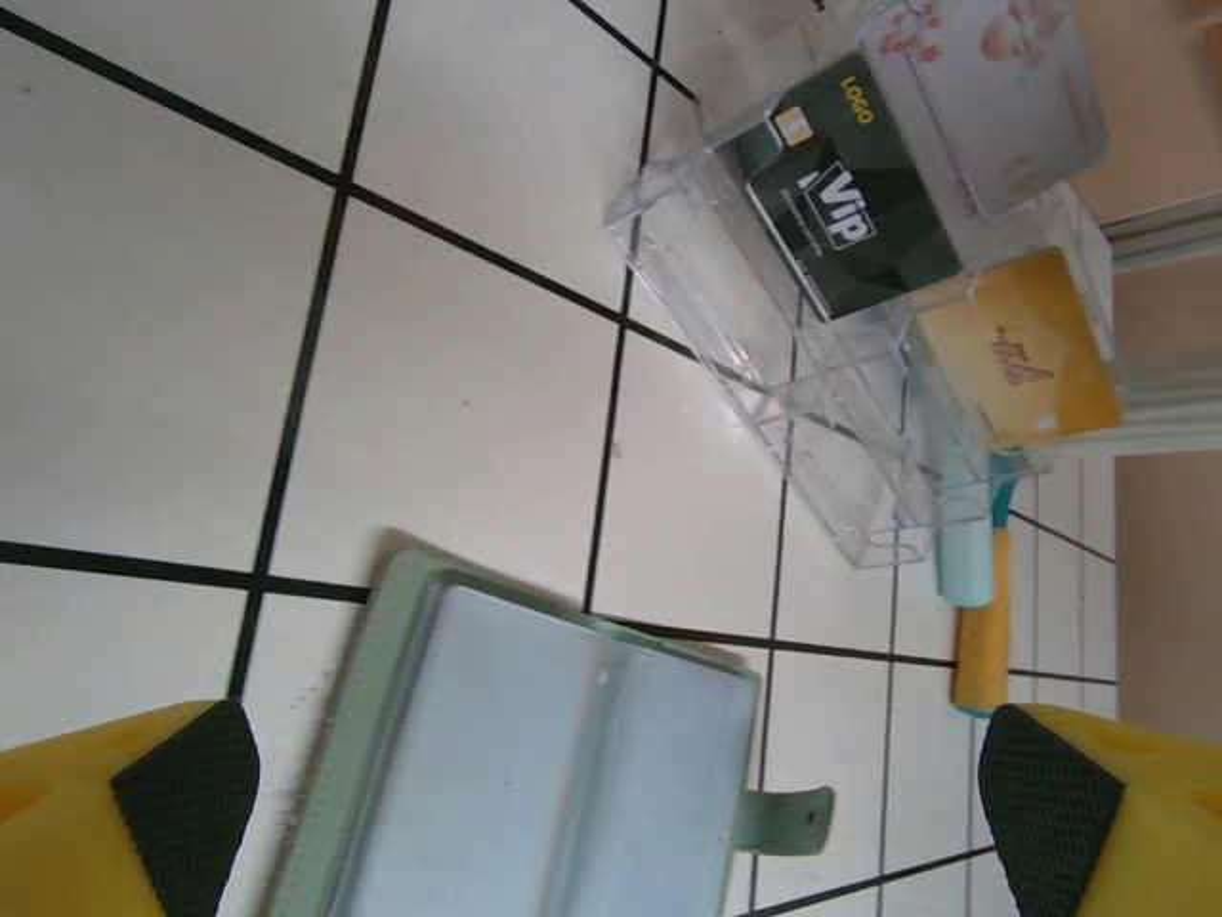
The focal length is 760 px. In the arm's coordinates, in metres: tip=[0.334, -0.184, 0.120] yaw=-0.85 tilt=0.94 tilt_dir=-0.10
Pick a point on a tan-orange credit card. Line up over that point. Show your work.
Tan-orange credit card: at (1016, 348)
Going straight down, the gripper lands at: (276, 656)
Offset right in the picture ~ 0.248 m
Offset up in the picture ~ 0.104 m
Picture right, in the arm's axes = (cos(yaw), sin(yaw)) = (cos(-0.85), sin(-0.85)) = (0.660, -0.751)
Picture up, in the arm's axes = (-sin(yaw), cos(yaw)) = (0.751, 0.660)
Move = offset right * picture right + offset up * picture up = 0.248 * (0.660, -0.751) + 0.104 * (0.751, 0.660) = (0.242, -0.118) m
Target = tip + move = (0.334, -0.184) + (0.242, -0.118) = (0.576, -0.302) m
Length of the move = sqrt(0.242**2 + (-0.118)**2) = 0.269 m
Lined up before moving (within 0.02 m)? 0.269 >= 0.02, so no
